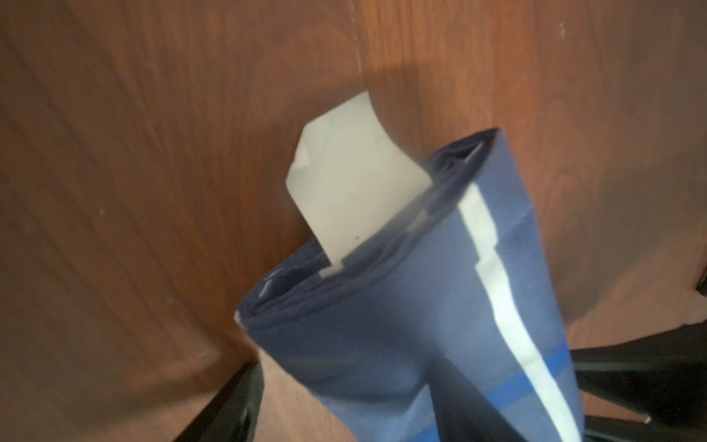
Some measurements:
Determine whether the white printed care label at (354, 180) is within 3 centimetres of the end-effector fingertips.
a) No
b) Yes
a) No
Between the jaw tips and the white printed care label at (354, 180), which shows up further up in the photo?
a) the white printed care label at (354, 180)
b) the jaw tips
a) the white printed care label at (354, 180)
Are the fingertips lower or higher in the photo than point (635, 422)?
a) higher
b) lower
a) higher
